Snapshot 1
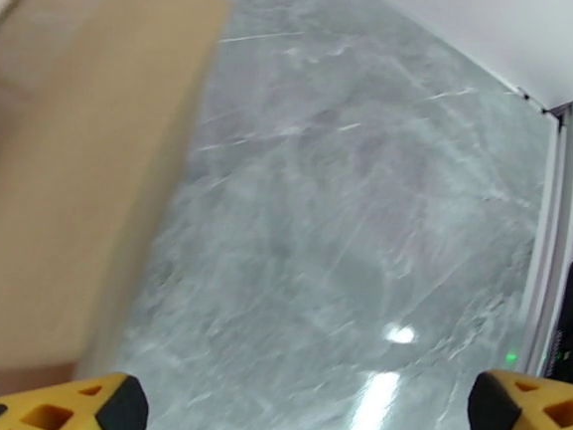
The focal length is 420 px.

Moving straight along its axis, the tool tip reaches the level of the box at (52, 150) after 2.7 cm.
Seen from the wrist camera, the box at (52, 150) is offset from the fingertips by 6.8 cm to the left.
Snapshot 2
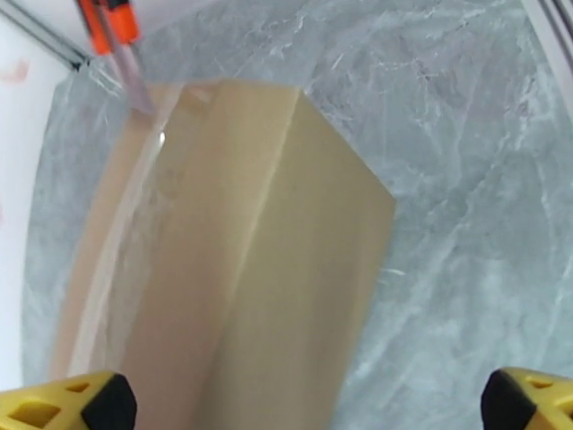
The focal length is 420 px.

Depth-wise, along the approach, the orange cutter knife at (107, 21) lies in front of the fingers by 14.1 cm.
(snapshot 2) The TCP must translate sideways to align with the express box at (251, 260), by 2.8 cm to the left.
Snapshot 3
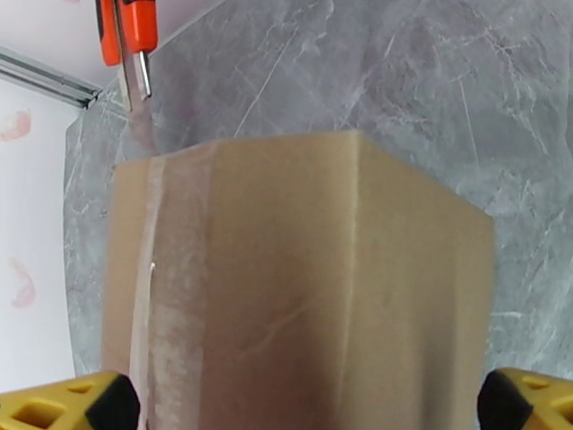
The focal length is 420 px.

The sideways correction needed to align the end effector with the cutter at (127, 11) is 7.2 cm to the left.
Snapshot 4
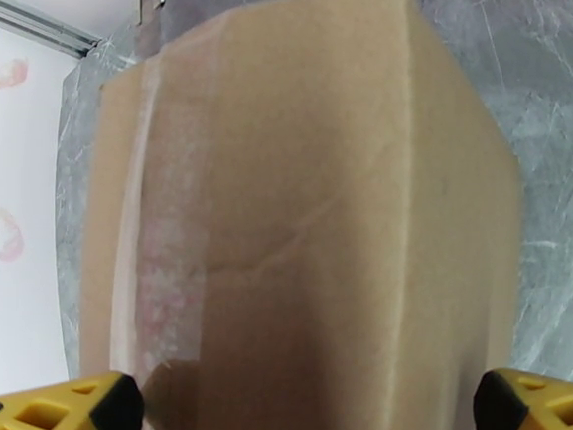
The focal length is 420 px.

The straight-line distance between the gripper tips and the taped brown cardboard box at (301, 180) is 5.1 cm.
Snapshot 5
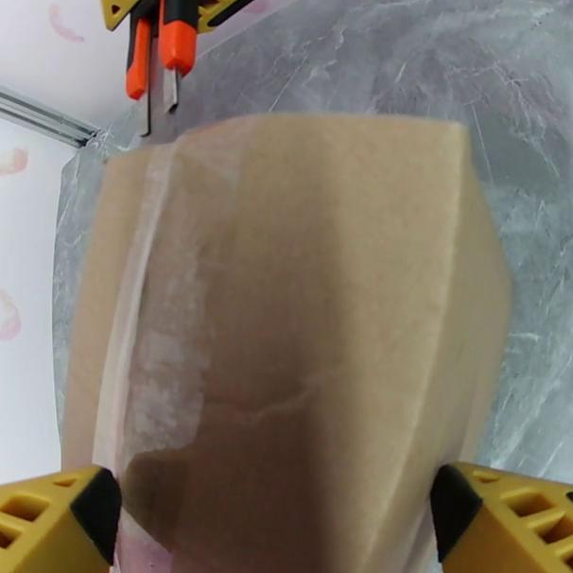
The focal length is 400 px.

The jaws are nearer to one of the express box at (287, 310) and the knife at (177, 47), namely the express box.
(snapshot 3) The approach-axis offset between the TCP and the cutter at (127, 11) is 9.3 cm.
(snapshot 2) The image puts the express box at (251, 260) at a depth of 17.9 cm.
